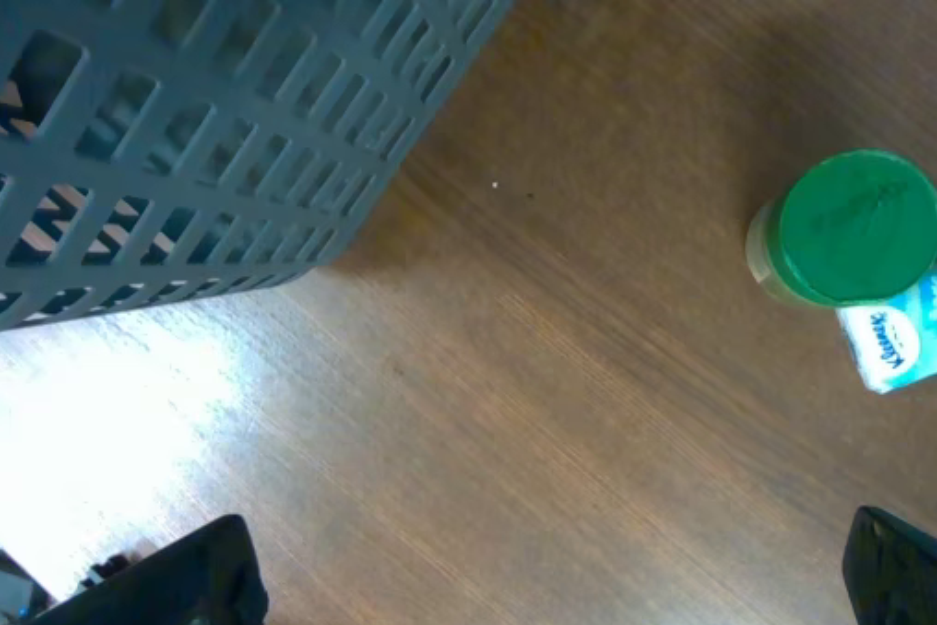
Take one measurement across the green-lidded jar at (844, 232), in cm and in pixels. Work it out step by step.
Physical size ≈ 6.3 cm
Opposite edges: (812, 167), (878, 299)
Size in the image = sqrt((878 - 812)^2 + (299 - 167)^2) = 148 px
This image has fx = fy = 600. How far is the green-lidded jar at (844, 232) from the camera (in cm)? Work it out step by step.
Distance = focal length * physical size / size in the image = 600 * 6.3 / 148 = 25.5 cm
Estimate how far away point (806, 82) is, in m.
0.333
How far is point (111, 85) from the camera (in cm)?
14.6
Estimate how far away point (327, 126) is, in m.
0.244
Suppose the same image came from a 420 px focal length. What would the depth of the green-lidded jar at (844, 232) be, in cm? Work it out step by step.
Distance = focal length * physical size / size in the image = 420 * 6.3 / 148 = 17.9 cm
